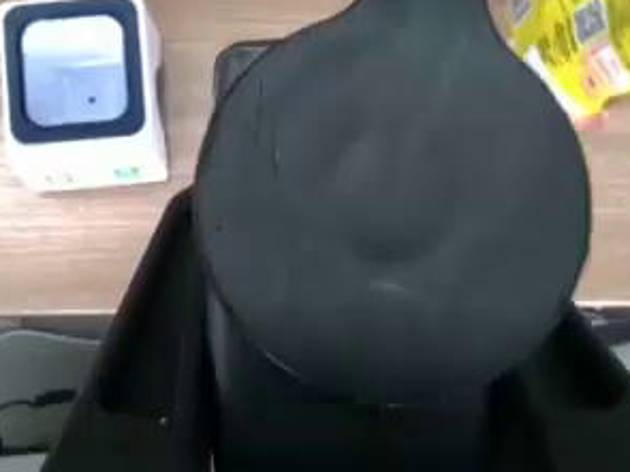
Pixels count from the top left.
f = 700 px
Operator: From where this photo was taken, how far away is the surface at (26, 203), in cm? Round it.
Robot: 48
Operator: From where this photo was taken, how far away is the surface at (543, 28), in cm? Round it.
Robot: 47
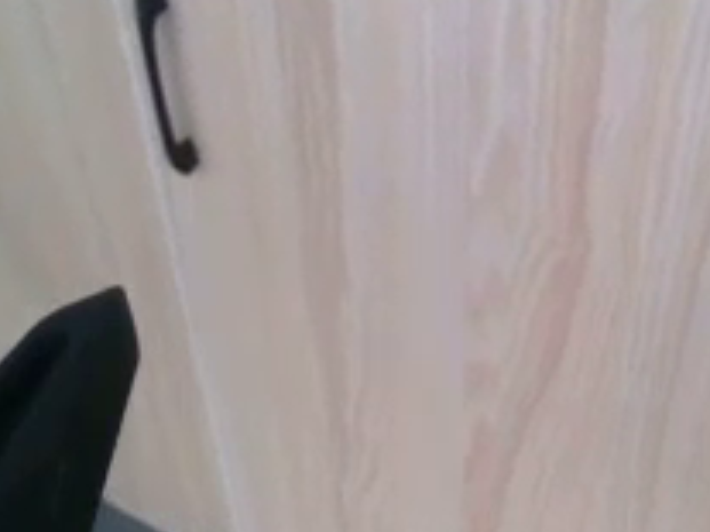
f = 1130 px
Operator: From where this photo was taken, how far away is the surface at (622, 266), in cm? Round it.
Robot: 59
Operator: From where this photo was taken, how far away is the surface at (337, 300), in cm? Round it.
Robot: 76
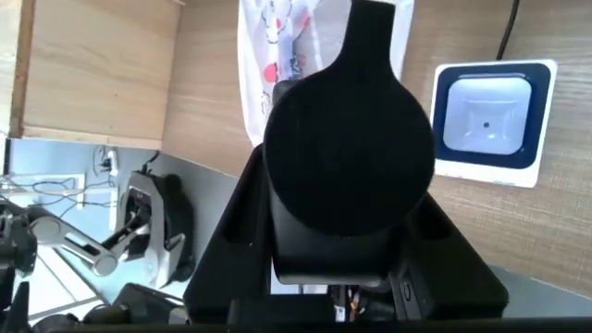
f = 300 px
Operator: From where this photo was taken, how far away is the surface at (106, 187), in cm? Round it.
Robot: 224
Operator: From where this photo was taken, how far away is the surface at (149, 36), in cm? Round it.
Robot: 63
